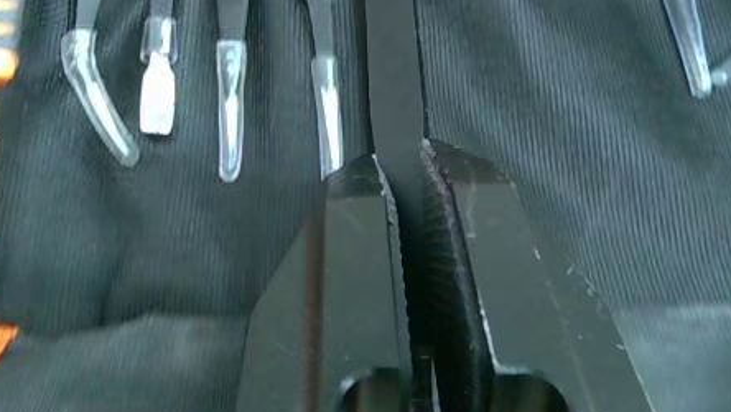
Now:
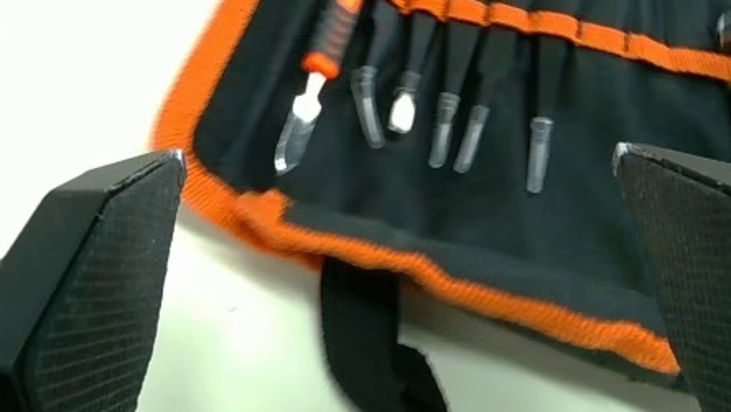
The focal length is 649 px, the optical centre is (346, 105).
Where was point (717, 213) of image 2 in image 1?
on the gripper
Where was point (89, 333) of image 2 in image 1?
on the gripper
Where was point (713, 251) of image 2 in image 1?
on the gripper
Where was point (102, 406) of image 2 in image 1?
on the gripper
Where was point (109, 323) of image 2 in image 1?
on the gripper
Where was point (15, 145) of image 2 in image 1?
out of view
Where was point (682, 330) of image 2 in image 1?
on the gripper
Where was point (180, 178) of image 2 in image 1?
on the gripper
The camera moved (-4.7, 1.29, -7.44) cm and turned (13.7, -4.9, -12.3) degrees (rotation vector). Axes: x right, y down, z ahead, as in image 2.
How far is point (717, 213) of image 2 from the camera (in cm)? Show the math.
Match in image 1: it moves with the camera, so can't triangulate
Depth by eye ≈ 7.5 cm
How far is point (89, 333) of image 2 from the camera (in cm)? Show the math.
Match in image 1: it moves with the camera, so can't triangulate
Depth by eye ≈ 6.7 cm
